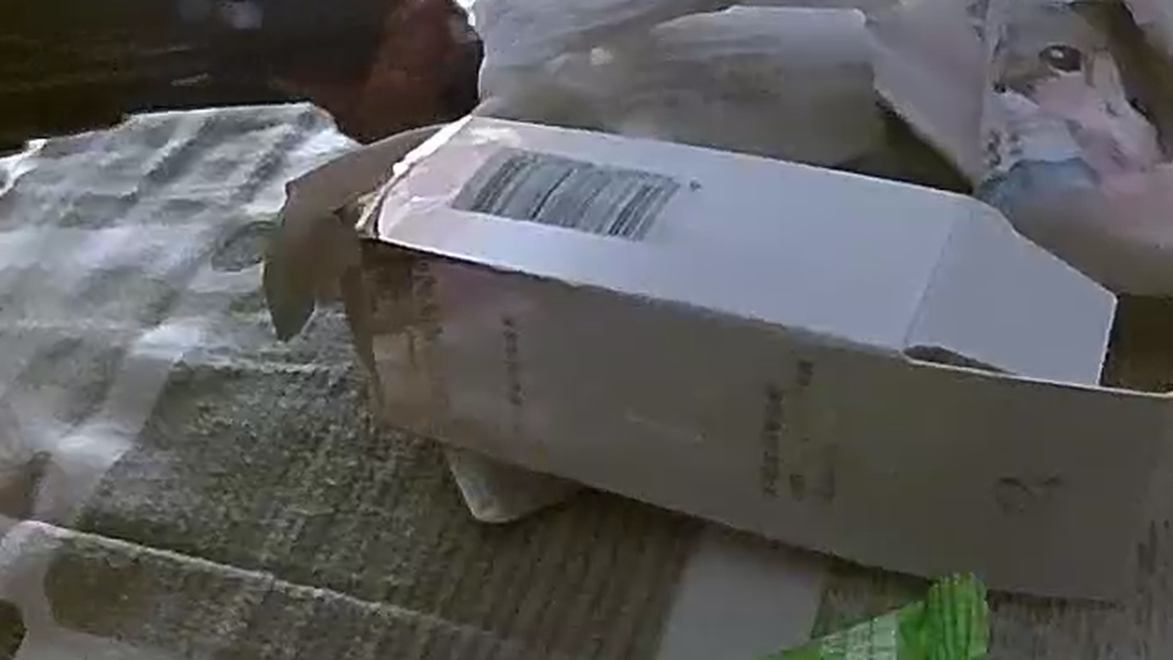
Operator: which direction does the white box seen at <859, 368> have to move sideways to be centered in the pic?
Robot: left
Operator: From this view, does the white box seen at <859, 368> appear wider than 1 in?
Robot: yep
